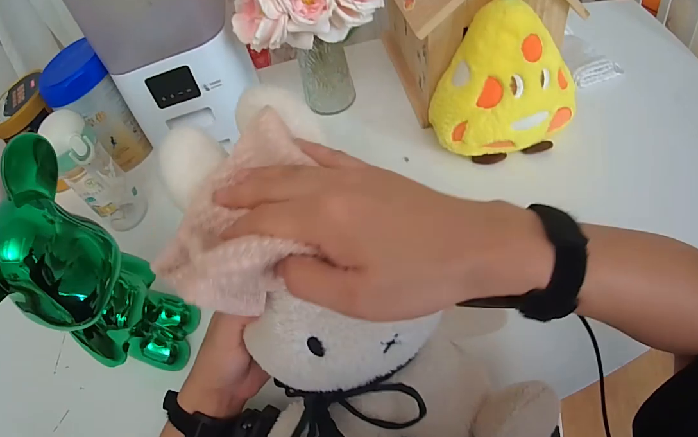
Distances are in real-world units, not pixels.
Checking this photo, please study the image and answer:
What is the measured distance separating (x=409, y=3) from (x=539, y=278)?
0.36 m

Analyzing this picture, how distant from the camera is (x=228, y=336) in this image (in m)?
0.26

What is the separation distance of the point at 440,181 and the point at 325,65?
0.21m

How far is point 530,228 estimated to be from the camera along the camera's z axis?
0.19 m

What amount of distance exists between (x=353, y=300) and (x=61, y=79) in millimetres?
474

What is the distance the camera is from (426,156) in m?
0.49

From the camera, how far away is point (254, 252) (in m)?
0.20

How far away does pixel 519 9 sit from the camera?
0.34 meters

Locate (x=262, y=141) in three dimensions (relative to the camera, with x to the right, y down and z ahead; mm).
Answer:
(-59, -51, 260)

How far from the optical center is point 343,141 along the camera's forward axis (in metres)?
0.53

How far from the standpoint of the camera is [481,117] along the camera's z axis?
1.326ft

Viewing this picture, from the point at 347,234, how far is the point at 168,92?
0.37 meters

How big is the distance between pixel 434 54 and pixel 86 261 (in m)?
0.41

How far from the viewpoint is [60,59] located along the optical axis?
416 mm

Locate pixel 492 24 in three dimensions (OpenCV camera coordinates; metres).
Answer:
(0.152, -0.195, 0.355)

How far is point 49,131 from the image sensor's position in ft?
1.10

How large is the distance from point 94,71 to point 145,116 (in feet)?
0.31

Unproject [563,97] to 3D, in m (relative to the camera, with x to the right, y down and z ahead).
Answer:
(0.261, -0.136, 0.412)
